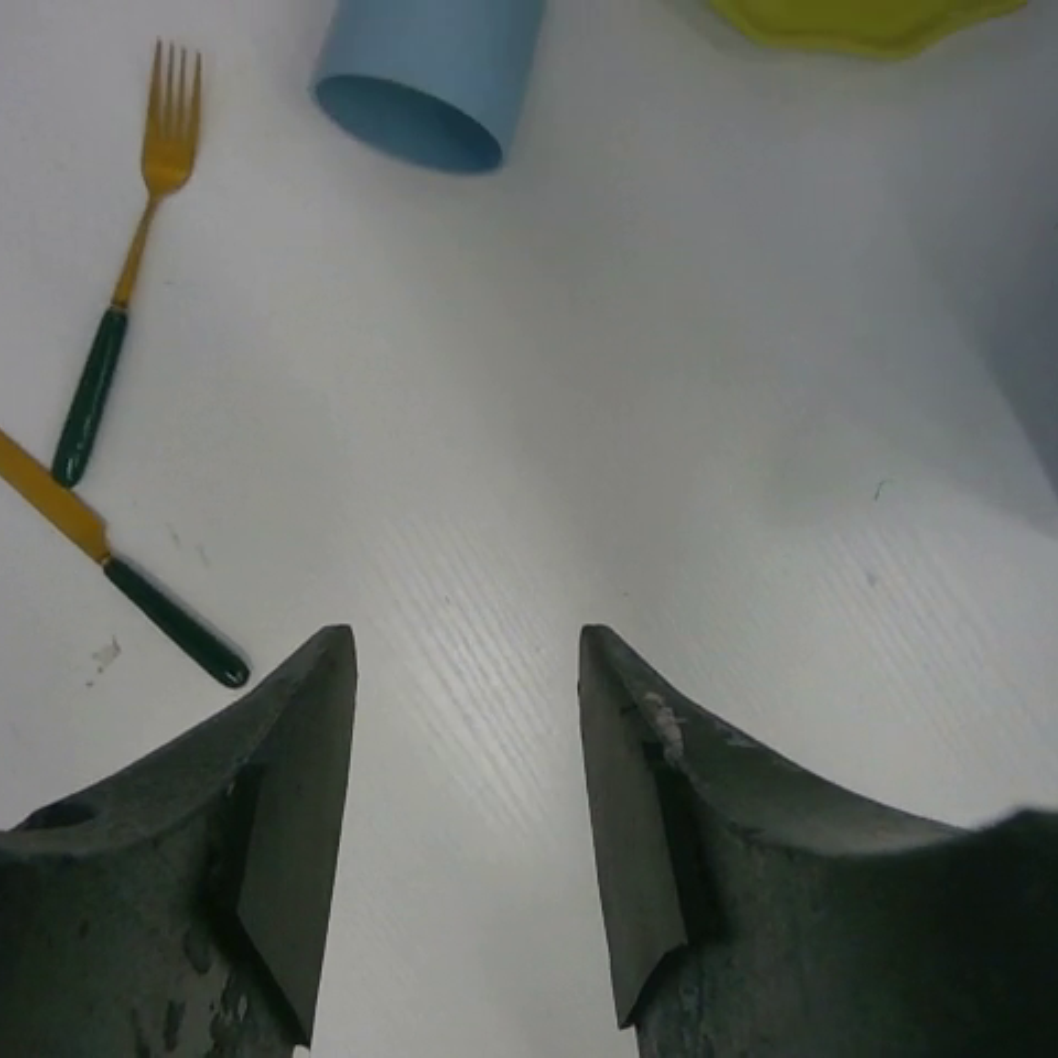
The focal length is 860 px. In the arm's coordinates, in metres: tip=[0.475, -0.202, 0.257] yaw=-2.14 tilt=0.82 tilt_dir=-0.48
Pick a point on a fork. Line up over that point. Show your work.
Fork: at (170, 122)
Going straight down, the gripper lands at: (519, 536)
Gap right in the picture ≈ -0.148 m
Gap up in the picture ≈ 0.179 m
Picture right, in the arm's axes = (cos(yaw), sin(yaw)) = (cos(-2.14), sin(-2.14)) = (-0.539, -0.842)
Picture up, in the arm's axes = (-sin(yaw), cos(yaw)) = (0.842, -0.539)
Move = gap right × picture right + gap up × picture up = -0.148 × (-0.539, -0.842) + 0.179 × (0.842, -0.539) = (0.230, 0.028) m
Goal = tip + move = (0.475, -0.202) + (0.230, 0.028) = (0.705, -0.174) m
Length of the move = √(0.230² + 0.028²) = 0.232 m
Lined up before the move (within 0.02 m)? 0.232 ≥ 0.02, so no
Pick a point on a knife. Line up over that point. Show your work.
Knife: at (62, 508)
Going straight down, the gripper lands at: (519, 536)
Gap right in the picture ≈ -0.207 m
Gap up in the picture ≈ 0.014 m
Picture right, in the arm's axes = (cos(yaw), sin(yaw)) = (cos(-2.14), sin(-2.14)) = (-0.539, -0.842)
Picture up, in the arm's axes = (-sin(yaw), cos(yaw)) = (0.842, -0.539)
Move = gap right × picture right + gap up × picture up = -0.207 × (-0.539, -0.842) + 0.014 × (0.842, -0.539) = (0.123, 0.167) m
Goal = tip + move = (0.475, -0.202) + (0.123, 0.167) = (0.598, -0.035) m
Length of the move = √(0.123² + 0.167²) = 0.207 m
Lined up before the move (within 0.02 m)? 0.207 ≥ 0.02, so no
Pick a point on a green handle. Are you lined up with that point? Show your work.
Green handle: at (93, 391)
Going straight down, the gripper lands at: (519, 536)
Gap right in the picture ≈ -0.186 m
Gap up in the picture ≈ 0.065 m
Picture right, in the arm's axes = (cos(yaw), sin(yaw)) = (cos(-2.14), sin(-2.14)) = (-0.539, -0.842)
Picture up, in the arm's axes = (-sin(yaw), cos(yaw)) = (0.842, -0.539)
Move = gap right × picture right + gap up × picture up = -0.186 × (-0.539, -0.842) + 0.065 × (0.842, -0.539) = (0.155, 0.122) m
Goal = tip + move = (0.475, -0.202) + (0.155, 0.122) = (0.630, -0.080) m
Length of the move = √(0.155² + 0.122²) = 0.197 m
Lined up (within 0.02 m)? 0.197 ≥ 0.02, so no
